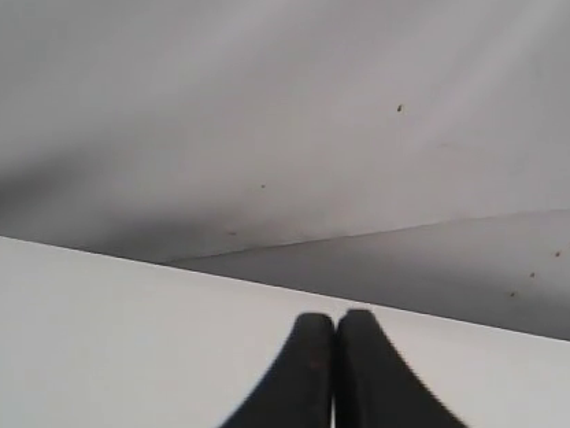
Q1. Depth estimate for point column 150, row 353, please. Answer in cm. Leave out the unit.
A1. 57.5

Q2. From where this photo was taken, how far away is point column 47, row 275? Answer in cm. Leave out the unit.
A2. 64.2

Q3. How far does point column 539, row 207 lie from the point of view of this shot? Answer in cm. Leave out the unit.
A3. 72.5

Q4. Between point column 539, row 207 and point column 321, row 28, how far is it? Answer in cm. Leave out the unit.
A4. 31.1

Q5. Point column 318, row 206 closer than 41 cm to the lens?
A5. no

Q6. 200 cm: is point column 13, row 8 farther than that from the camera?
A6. no

